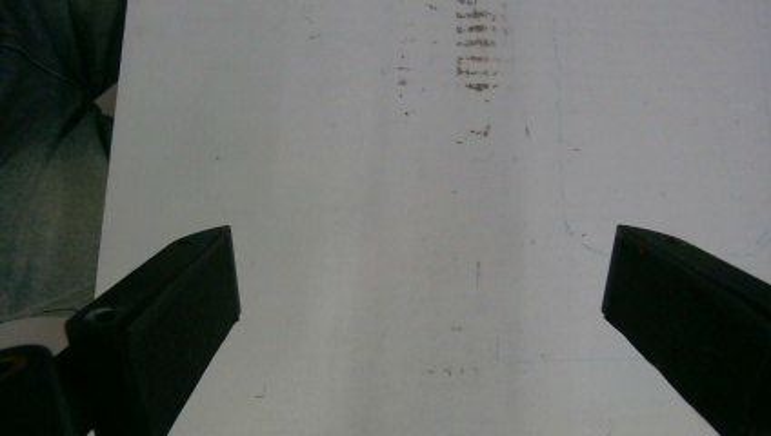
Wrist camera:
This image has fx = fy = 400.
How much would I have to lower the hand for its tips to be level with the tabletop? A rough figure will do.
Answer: 15 centimeters.
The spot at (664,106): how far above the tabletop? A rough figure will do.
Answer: 0 centimeters.
